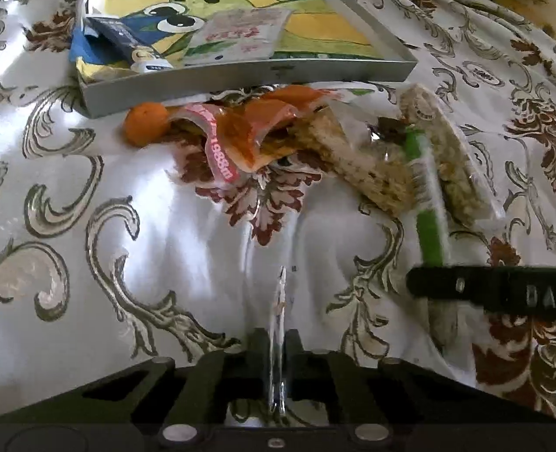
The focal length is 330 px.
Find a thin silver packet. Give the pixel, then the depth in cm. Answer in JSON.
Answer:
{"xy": [278, 308], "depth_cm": 15.1}

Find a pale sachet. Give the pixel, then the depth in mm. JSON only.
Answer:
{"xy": [242, 37], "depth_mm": 271}

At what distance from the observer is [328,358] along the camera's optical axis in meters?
0.094

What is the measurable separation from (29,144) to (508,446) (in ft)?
0.901

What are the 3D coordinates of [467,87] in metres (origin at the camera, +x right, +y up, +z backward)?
(0.255, 0.194, -0.362)

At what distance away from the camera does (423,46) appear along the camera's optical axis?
0.448 m

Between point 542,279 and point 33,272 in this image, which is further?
point 33,272

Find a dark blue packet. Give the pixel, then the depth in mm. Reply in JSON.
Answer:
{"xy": [120, 41], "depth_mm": 252}

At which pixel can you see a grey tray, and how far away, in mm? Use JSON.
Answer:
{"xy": [255, 76], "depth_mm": 268}

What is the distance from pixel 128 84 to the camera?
21.3 cm

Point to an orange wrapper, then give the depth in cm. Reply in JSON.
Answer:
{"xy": [255, 133], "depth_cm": 19.4}

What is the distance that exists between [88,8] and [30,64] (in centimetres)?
12.9

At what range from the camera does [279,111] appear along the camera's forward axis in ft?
0.658

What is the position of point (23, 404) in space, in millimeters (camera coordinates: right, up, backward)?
(-109, -72, -92)

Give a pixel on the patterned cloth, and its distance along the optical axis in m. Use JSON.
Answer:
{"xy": [54, 203], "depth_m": 0.146}

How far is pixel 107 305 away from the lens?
5.21 inches

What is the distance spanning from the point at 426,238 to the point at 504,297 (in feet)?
0.275

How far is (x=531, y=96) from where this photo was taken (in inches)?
15.02

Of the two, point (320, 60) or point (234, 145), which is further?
point (320, 60)

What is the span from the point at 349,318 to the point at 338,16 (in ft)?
1.420

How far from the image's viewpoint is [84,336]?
0.122 metres

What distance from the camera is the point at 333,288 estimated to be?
18.2cm
